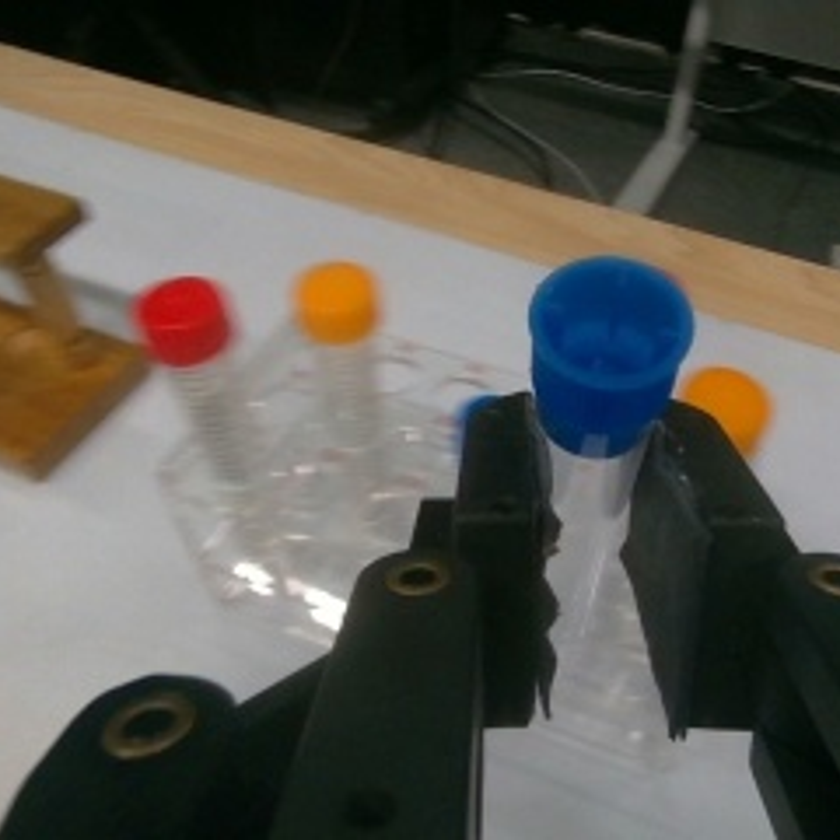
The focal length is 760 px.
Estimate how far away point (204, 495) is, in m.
0.206
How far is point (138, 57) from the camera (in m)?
1.445
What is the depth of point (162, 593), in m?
0.261
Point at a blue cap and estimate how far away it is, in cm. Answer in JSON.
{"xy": [610, 309], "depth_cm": 7.5}
